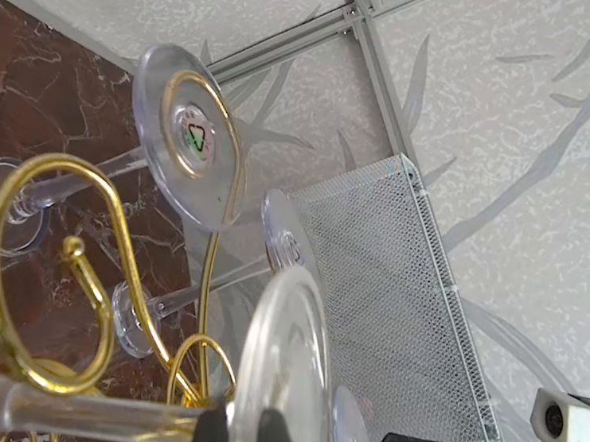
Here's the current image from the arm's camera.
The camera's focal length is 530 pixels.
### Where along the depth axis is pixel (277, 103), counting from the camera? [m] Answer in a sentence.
Pixel (277, 103) has a depth from the camera of 0.923 m.

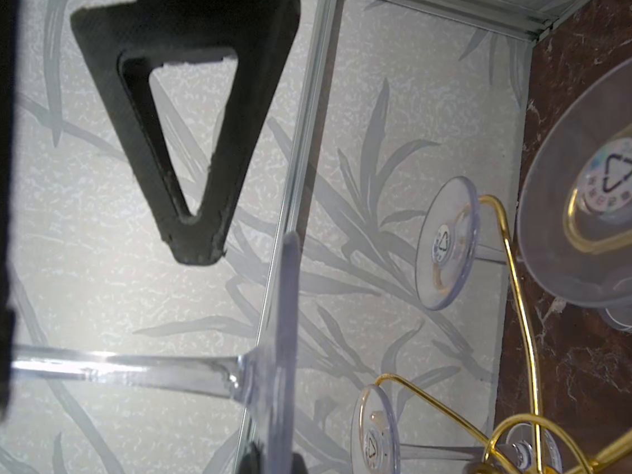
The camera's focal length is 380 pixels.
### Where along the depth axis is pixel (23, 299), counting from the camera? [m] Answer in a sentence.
Pixel (23, 299) has a depth from the camera of 0.533 m.

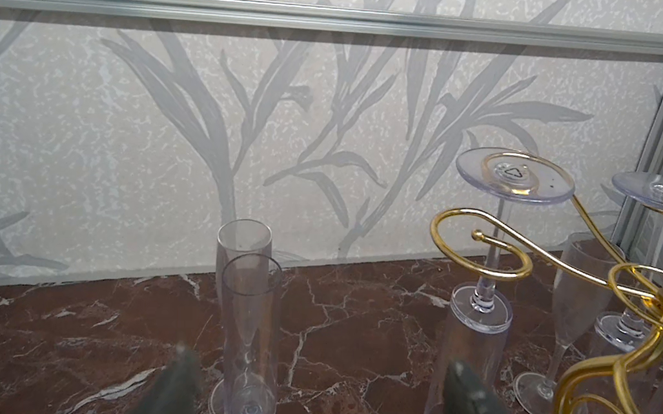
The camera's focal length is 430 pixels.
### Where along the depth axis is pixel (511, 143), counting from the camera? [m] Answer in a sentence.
Pixel (511, 143) has a depth from the camera of 0.800 m.

